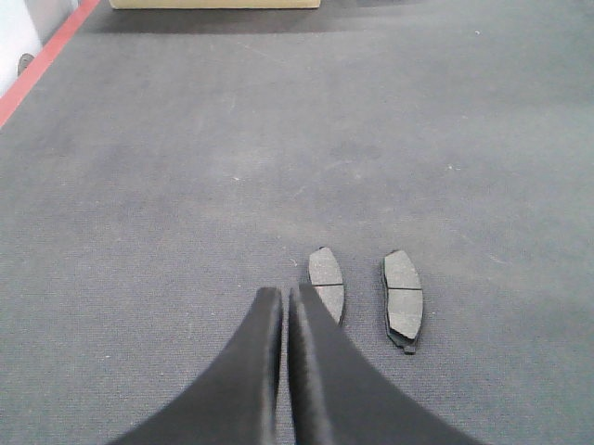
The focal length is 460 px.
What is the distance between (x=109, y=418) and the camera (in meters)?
0.38

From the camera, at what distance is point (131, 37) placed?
0.90m

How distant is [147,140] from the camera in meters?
0.65

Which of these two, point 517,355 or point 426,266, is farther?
point 426,266

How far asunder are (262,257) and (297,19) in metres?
0.62

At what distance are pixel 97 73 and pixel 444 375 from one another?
720mm

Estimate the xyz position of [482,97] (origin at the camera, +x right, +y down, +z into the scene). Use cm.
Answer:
(30.1, -16.0, 70.3)

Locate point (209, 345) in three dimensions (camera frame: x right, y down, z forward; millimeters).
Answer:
(-70, 132, 419)

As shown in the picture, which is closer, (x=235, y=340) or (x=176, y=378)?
(x=235, y=340)

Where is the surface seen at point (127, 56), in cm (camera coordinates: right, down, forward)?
(-29.2, -26.9, 84.4)

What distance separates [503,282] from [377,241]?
130 mm

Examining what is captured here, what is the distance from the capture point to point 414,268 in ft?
1.55

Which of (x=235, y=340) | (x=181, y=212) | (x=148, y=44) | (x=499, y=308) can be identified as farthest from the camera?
(x=148, y=44)

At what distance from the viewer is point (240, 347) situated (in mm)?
91

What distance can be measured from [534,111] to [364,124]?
249mm

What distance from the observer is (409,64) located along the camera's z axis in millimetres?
788

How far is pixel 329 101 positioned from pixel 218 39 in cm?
30.6

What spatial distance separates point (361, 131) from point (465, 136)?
0.465 feet

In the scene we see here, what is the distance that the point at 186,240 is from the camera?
1.674ft

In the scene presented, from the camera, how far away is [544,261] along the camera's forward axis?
0.47 metres

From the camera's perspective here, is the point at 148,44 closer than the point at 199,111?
No

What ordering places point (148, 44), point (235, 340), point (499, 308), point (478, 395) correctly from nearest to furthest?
point (235, 340) < point (478, 395) < point (499, 308) < point (148, 44)

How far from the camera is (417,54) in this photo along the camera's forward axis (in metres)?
0.81
